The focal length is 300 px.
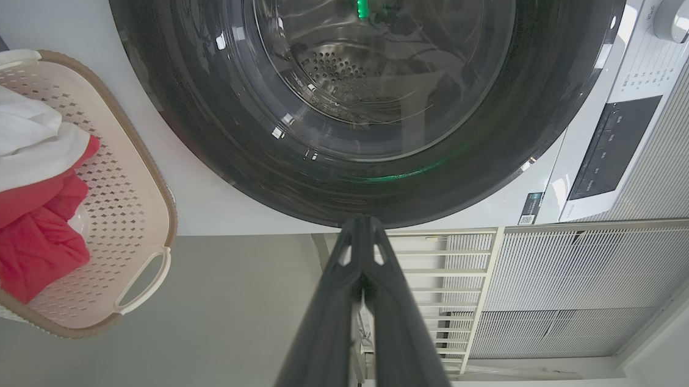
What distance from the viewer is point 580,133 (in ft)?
1.509

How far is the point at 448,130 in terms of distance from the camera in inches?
16.22

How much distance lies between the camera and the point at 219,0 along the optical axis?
34.5 centimetres

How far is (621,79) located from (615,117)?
63 millimetres

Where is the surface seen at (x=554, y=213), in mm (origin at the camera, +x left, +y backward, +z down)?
(-406, -542, 38)

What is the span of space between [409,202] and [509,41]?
0.762ft

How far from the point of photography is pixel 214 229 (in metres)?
0.514

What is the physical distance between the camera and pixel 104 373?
0.514m

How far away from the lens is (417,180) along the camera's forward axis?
1.417 ft

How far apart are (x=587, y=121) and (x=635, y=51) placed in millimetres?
117

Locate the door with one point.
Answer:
(185, 86)

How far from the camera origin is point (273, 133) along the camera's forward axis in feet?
1.412

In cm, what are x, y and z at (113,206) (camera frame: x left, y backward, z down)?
(36.9, -48.2, 2.1)

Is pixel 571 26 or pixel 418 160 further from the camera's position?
pixel 418 160

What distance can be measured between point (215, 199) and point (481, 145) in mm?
408

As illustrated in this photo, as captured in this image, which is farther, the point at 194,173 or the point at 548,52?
the point at 194,173

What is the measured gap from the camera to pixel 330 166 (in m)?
0.451

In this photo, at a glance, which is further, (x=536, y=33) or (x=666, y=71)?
(x=666, y=71)
